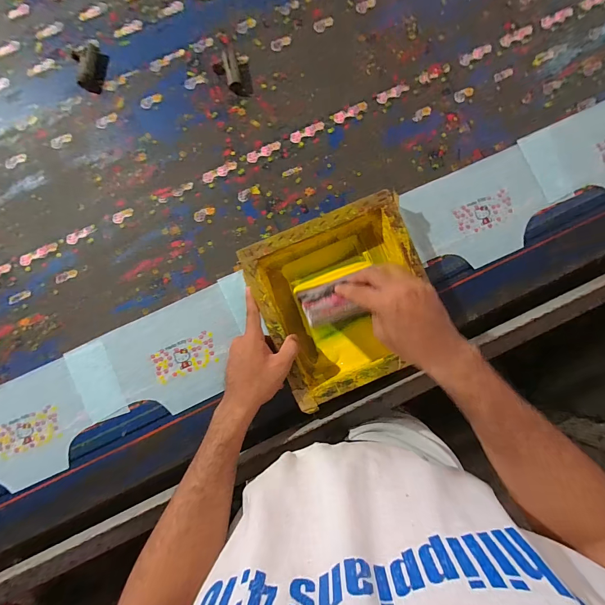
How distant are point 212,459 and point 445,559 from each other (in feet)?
0.867

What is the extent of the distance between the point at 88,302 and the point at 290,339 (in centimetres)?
31.8

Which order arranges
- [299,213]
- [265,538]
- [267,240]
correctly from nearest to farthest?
1. [265,538]
2. [267,240]
3. [299,213]

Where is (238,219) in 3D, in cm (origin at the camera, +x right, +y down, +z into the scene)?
(-10.0, -13.0, 50.1)

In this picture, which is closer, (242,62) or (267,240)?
(267,240)

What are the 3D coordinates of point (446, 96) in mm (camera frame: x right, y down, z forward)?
(236, -337, 523)

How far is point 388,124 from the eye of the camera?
52.2 cm

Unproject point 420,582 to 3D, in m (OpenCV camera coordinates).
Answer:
(0.074, 0.177, 0.201)

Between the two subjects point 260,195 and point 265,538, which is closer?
point 265,538

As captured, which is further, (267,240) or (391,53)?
(391,53)

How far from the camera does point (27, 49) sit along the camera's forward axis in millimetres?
525

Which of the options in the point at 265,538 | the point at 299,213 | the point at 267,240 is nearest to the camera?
the point at 265,538

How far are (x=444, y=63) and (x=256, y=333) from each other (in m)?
0.535

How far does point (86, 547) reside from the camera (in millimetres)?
463

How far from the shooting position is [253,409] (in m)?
0.412

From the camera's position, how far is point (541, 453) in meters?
0.311

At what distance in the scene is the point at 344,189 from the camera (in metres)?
0.507

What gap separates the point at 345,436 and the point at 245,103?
53.7 centimetres

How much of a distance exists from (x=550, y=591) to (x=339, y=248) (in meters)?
0.414

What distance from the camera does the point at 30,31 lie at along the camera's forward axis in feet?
1.725

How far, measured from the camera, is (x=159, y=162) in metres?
0.509

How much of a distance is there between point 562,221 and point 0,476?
95.4 cm

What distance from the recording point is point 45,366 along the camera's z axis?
1.570ft
